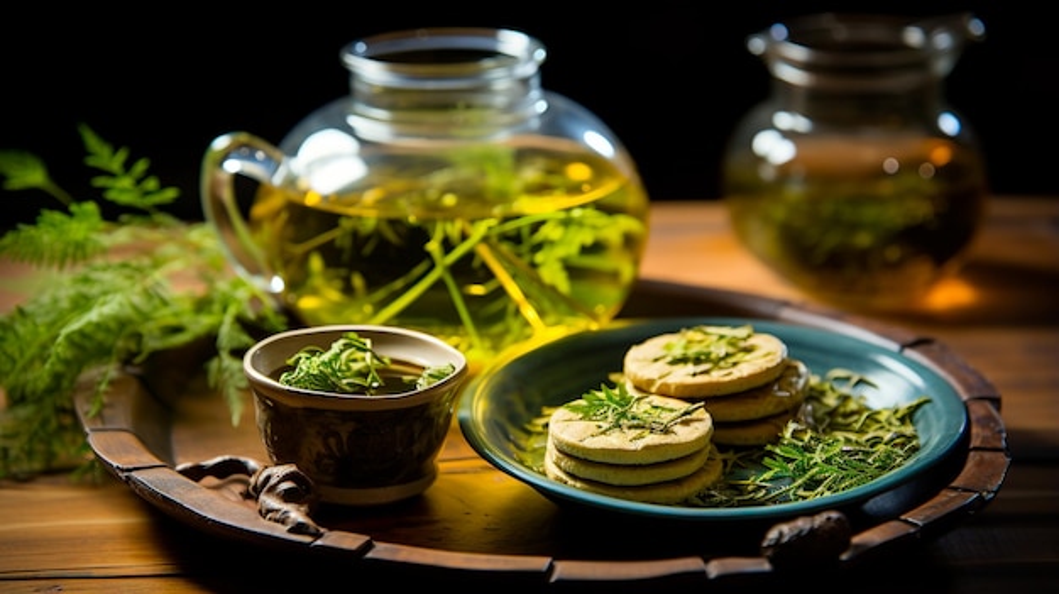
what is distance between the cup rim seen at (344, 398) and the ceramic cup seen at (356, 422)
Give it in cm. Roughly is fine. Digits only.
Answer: 1
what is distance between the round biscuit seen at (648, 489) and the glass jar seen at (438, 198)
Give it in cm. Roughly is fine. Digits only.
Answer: 20
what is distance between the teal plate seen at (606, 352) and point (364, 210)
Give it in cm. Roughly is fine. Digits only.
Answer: 11
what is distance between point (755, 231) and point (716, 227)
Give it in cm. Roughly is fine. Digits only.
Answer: 11
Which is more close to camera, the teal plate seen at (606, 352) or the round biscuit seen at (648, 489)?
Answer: round biscuit
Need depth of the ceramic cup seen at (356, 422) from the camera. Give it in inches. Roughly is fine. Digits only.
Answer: 30
